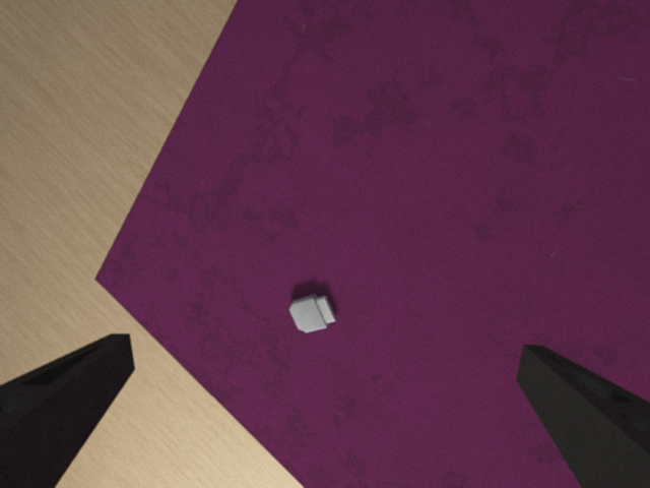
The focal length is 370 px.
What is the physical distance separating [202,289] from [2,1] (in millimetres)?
1419

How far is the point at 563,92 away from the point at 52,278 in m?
1.751

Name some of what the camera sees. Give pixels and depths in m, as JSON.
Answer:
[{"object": "plug", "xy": [312, 313], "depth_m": 0.303}]

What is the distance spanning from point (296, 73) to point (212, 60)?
0.224ft

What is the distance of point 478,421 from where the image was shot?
0.943 ft

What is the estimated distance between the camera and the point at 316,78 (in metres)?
0.253

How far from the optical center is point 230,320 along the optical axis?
345 mm

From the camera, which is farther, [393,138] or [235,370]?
[235,370]

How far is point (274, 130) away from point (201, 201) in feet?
0.305

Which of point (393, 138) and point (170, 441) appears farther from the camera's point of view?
point (170, 441)

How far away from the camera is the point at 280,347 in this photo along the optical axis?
333 millimetres

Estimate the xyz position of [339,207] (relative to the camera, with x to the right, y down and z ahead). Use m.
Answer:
(0.011, -0.027, 0.275)

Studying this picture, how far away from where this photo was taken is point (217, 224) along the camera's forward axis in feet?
1.040

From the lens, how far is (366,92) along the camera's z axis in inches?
9.62

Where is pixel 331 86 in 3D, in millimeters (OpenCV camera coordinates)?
(4, -106, 251)

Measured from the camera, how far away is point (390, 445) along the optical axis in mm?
324

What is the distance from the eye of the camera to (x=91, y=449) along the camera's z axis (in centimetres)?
173.9
